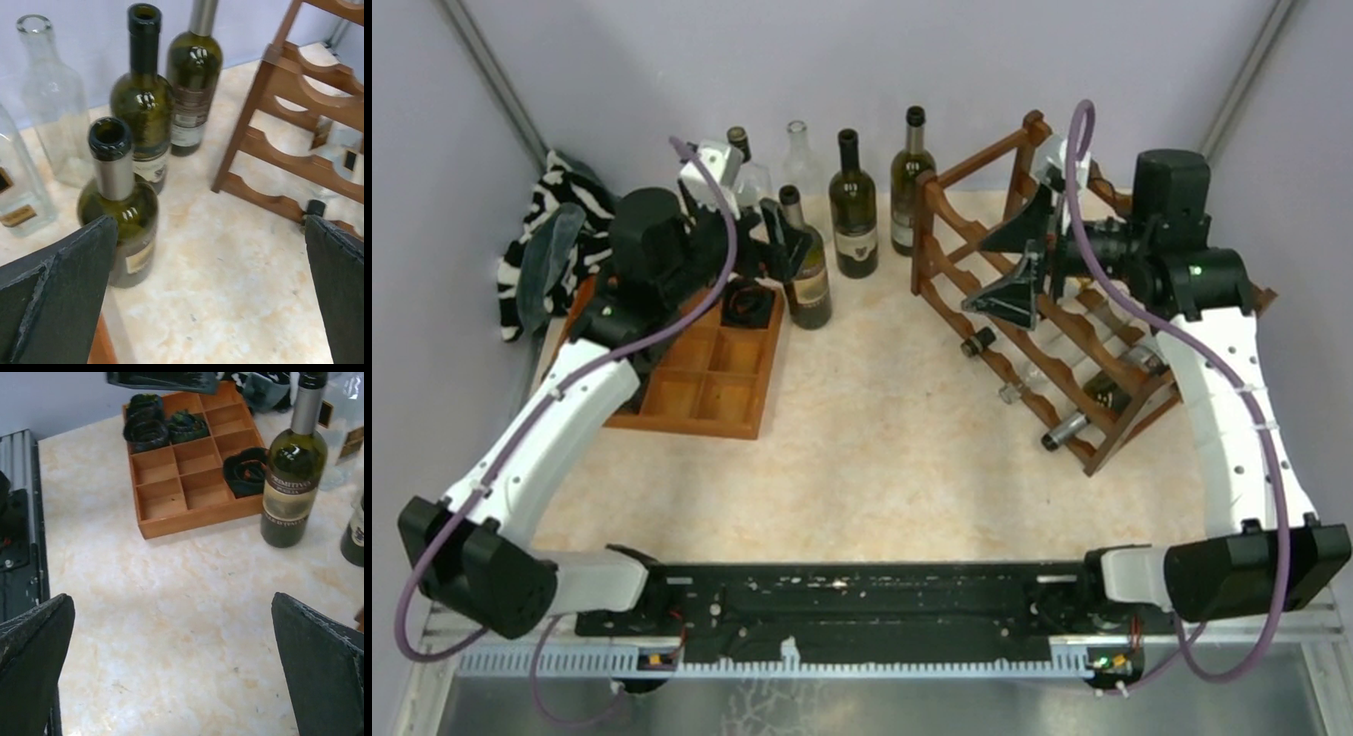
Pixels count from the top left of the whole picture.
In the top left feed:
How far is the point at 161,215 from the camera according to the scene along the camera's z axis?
50.9 cm

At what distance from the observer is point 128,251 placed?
1.019ft

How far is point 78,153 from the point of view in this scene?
45.4 centimetres

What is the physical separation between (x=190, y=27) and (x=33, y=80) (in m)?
0.184

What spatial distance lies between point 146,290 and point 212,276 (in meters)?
0.093

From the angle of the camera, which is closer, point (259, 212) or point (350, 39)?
point (259, 212)

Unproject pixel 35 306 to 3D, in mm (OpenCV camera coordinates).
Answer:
(-36, 31, 84)

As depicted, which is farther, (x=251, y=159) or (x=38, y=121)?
(x=251, y=159)

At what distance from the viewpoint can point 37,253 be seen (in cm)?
10.2

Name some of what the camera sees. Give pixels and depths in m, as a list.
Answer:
- upright green wine bottle [118, 205]: 0.275 m

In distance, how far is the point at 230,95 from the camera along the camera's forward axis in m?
0.655

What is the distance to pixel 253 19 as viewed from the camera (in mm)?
645

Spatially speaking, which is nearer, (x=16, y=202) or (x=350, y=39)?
(x=16, y=202)

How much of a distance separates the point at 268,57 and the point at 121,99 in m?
0.157

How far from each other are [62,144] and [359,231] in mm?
459

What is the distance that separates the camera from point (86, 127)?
433 mm

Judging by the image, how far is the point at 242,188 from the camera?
0.514 metres

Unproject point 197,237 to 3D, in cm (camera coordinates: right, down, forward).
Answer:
(2.5, 8.4, 49.5)
